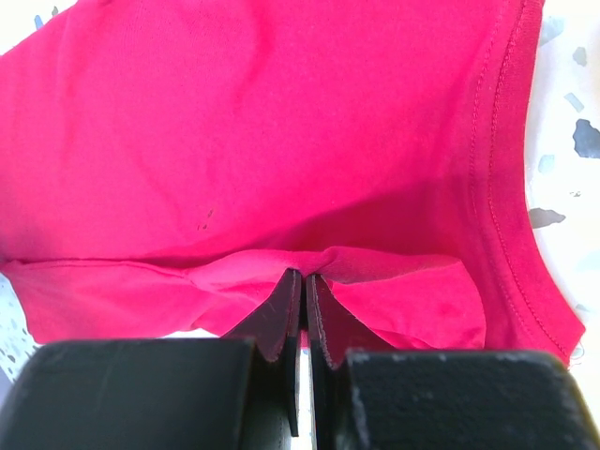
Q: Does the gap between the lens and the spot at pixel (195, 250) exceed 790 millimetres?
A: no
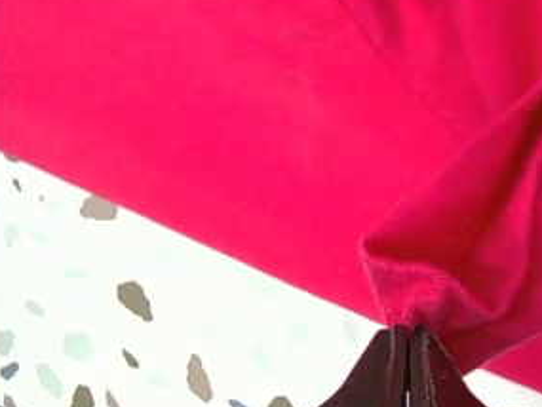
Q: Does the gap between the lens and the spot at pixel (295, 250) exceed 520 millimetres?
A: no
